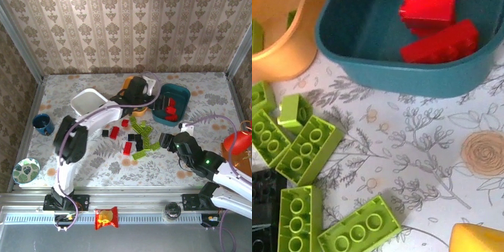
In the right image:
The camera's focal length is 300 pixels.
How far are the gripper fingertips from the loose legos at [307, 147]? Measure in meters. 0.192 meters
